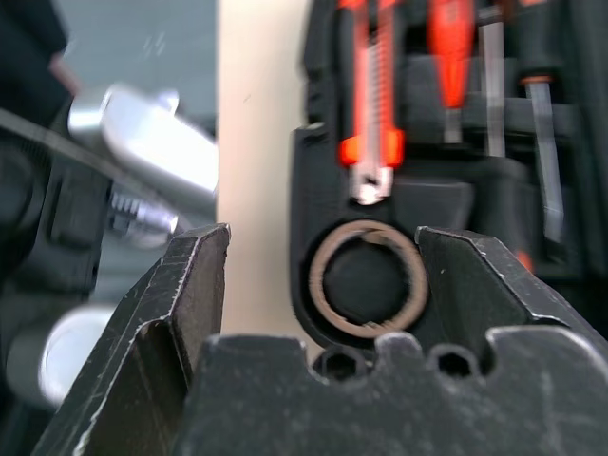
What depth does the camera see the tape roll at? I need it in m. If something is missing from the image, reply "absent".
0.168 m
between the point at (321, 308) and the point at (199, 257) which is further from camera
the point at (321, 308)
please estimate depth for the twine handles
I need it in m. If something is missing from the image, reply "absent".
absent
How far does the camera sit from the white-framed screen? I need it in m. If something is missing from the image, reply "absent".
absent
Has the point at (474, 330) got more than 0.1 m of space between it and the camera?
no
